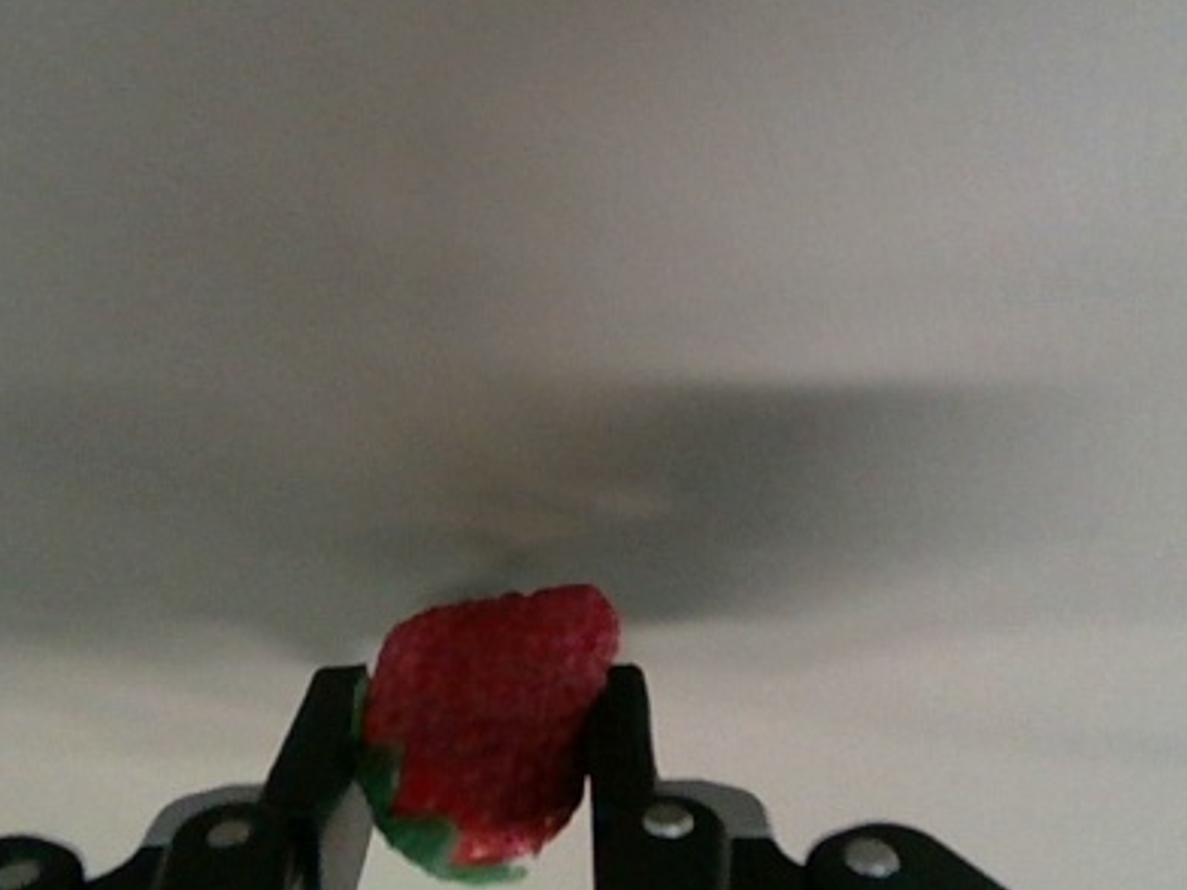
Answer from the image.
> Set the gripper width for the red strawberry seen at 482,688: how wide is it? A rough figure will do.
approximately 3cm
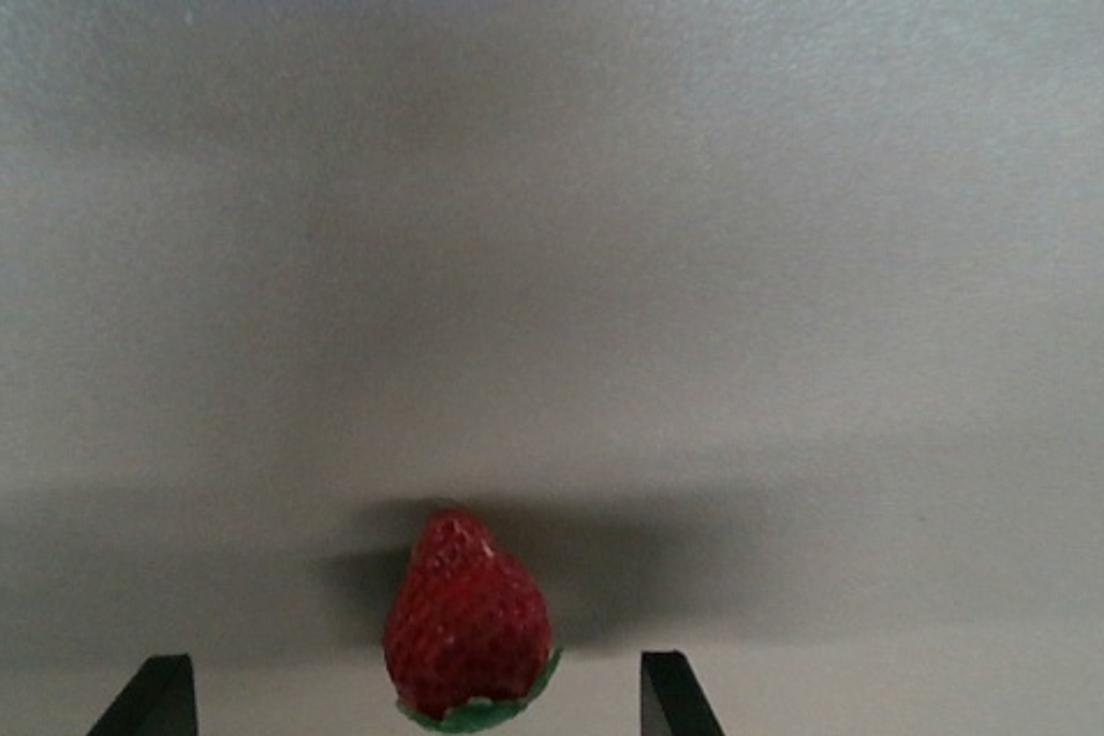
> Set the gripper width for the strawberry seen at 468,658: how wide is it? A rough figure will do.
approximately 3cm
